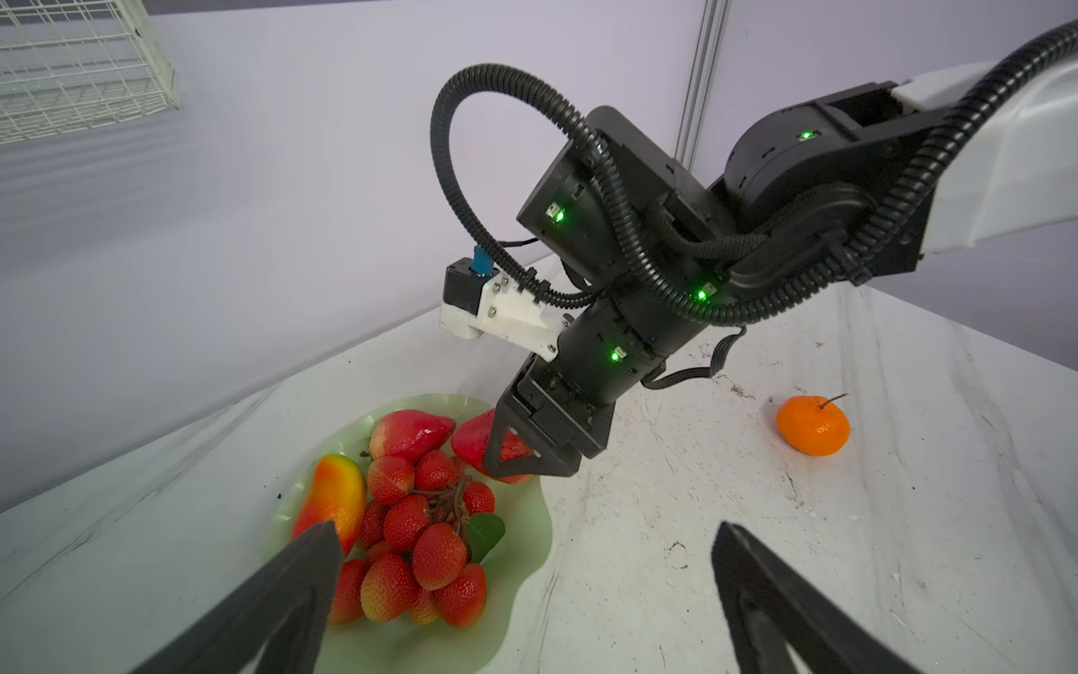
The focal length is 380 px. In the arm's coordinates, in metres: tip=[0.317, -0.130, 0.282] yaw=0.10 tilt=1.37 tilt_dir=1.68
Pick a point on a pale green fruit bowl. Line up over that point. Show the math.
Pale green fruit bowl: pixel (394, 647)
Where the gripper would land: below the picture
Offset right in the picture: about -0.104 m
Offset up in the picture: about 0.041 m
Picture right, in the arm's axes = (cos(yaw), sin(yaw)) = (cos(0.10), sin(0.10)) = (0.995, 0.100)
Picture up, in the arm's axes = (-sin(yaw), cos(yaw)) = (-0.100, 0.995)
Move = offset right * picture right + offset up * picture up = -0.104 * (0.995, 0.100) + 0.041 * (-0.100, 0.995) = (-0.108, 0.030) m
Target = tip + move = (0.317, -0.130) + (-0.108, 0.030) = (0.209, -0.100) m
Distance to move = sqrt((-0.108)^2 + 0.030^2) = 0.112 m
Lined up before the move (within 0.02 m)? 0.112 >= 0.02, so no
